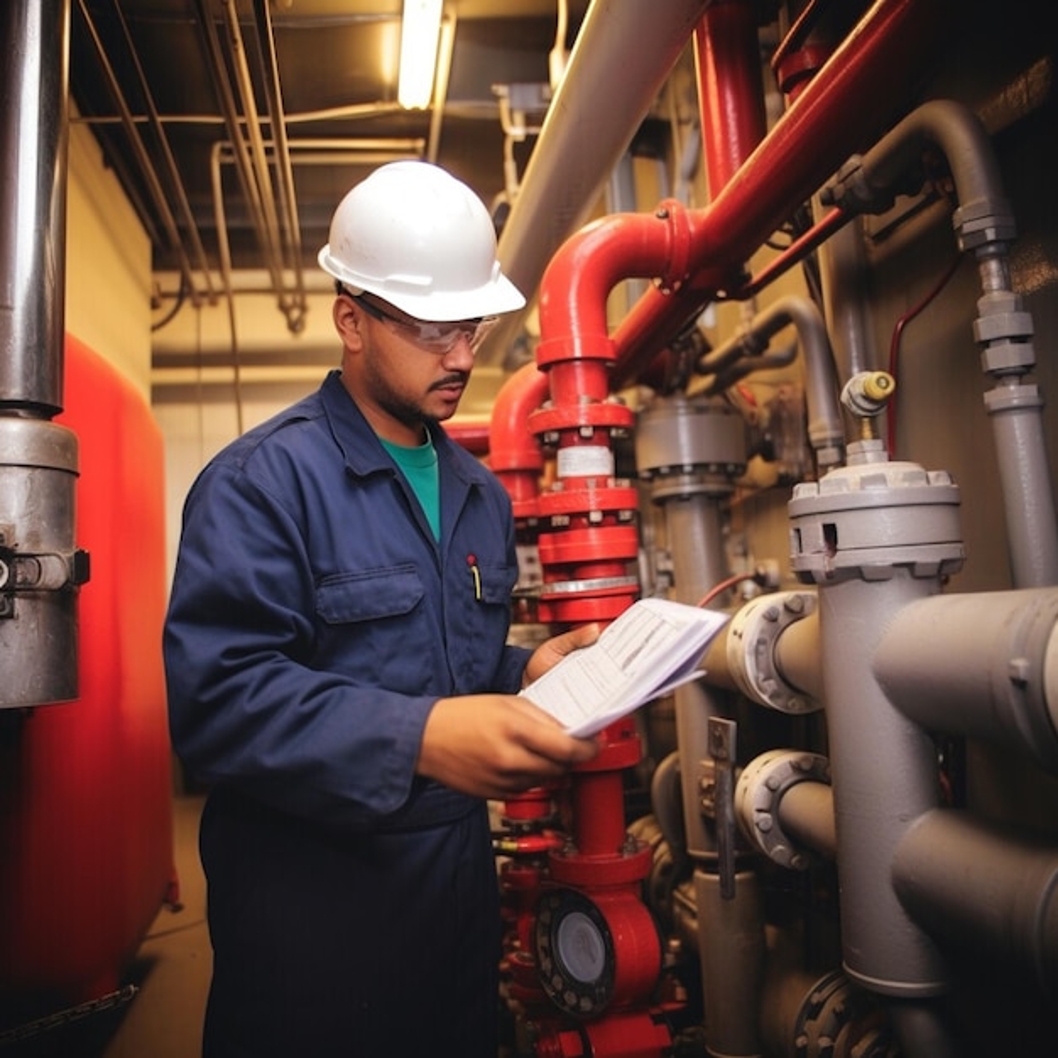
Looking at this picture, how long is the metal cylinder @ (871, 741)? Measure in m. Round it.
0.7

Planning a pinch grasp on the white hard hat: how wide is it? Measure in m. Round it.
0.2

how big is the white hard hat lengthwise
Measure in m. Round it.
0.3

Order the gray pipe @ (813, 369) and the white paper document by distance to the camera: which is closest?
white paper document

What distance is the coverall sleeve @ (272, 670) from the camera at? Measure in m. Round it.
1.6

